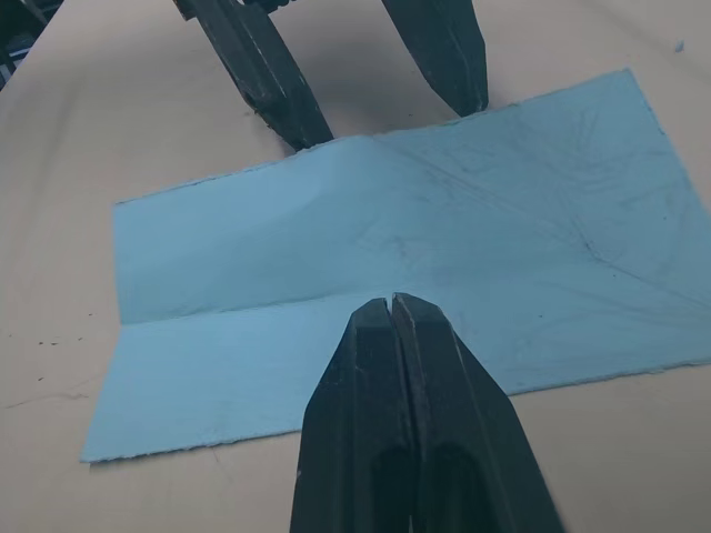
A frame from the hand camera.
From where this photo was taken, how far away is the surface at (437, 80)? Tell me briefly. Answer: About 12.4 cm.
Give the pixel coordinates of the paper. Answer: (279, 255)
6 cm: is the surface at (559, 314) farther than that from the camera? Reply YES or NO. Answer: YES.
